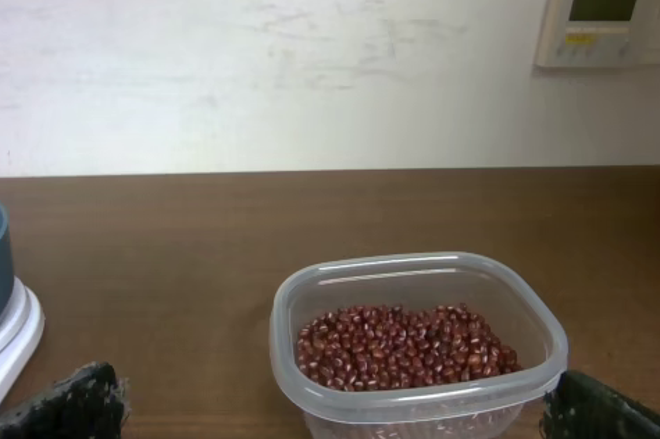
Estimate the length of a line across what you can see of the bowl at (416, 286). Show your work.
Physical span ≈ 15.8 cm
Opposite edges: (273, 368), (566, 339)
Apparent span = sqrt((566 - 273)^2 + (368 - 339)^2) = 294 px
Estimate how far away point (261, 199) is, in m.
0.551
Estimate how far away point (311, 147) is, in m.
0.613
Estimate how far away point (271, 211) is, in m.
0.523
